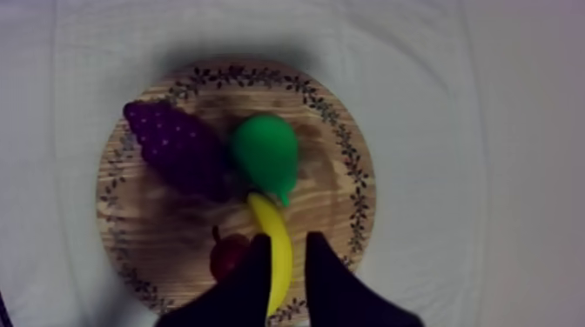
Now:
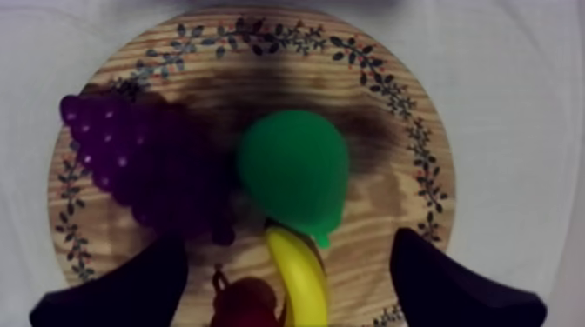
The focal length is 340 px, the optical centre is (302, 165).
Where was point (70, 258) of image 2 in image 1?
[108, 221]
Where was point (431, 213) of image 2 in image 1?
[358, 187]
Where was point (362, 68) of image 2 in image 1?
[303, 94]
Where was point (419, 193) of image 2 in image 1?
[348, 173]
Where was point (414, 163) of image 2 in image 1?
[342, 152]
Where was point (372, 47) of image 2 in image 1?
[309, 81]
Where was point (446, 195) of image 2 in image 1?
[367, 175]
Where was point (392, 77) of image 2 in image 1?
[322, 99]
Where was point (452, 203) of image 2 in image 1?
[372, 180]
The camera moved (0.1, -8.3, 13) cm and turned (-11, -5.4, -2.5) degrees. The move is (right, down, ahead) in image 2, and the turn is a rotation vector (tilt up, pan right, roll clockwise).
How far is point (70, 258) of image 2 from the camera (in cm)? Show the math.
In image 1: (108, 221)
Lens distortion: too large to triangulate
Depth ≈ 21.0 cm
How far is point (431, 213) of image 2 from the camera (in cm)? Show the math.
In image 1: (358, 187)
Lens distortion: too large to triangulate
Depth ≈ 25.2 cm
